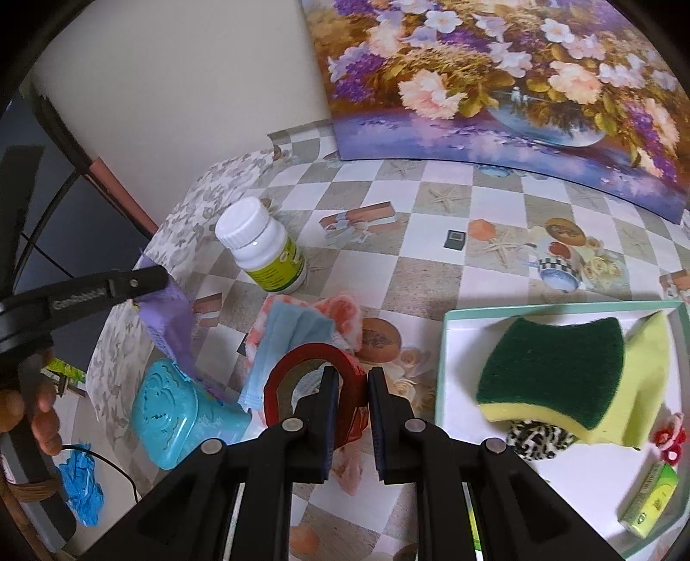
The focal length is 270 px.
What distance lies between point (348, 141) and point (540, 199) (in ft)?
0.921

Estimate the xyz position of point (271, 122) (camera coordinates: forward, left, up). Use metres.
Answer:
(0.462, 0.169, 0.395)

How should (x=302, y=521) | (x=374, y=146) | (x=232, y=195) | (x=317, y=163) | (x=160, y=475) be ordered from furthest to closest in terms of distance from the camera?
1. (x=232, y=195)
2. (x=317, y=163)
3. (x=374, y=146)
4. (x=160, y=475)
5. (x=302, y=521)

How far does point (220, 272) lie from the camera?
341 mm

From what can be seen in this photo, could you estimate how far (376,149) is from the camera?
34.2 cm

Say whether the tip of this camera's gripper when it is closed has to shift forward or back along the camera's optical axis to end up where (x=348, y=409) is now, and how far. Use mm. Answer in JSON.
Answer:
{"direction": "back", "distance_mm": 22}

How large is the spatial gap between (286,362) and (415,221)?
216 mm

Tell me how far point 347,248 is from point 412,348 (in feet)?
0.436

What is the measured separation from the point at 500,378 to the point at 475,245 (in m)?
0.144

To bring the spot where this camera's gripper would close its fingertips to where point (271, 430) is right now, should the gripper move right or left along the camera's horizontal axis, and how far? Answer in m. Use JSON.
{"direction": "left", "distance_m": 0.025}

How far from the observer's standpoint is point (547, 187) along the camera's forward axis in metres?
0.241

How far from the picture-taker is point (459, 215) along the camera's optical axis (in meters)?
0.260

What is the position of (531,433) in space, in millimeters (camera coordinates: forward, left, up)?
(120, -112, -79)

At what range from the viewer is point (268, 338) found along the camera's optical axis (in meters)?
0.194

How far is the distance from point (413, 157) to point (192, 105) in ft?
1.944

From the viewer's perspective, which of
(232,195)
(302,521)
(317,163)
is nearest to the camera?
(302,521)

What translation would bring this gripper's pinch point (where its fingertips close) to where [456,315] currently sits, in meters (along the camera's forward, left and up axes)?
(0.055, -0.078, 0.028)

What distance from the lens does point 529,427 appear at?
12.6cm

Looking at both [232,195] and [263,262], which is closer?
[263,262]

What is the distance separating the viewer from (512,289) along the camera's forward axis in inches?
8.08

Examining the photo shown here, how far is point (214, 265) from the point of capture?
0.355 m

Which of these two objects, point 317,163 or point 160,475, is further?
point 317,163

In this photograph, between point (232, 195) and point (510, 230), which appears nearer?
point (510, 230)

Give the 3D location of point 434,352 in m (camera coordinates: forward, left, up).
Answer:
(0.205, -0.068, -0.039)

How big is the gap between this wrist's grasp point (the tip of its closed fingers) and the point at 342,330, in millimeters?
65

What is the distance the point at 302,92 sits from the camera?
0.384m

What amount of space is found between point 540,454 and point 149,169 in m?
1.296
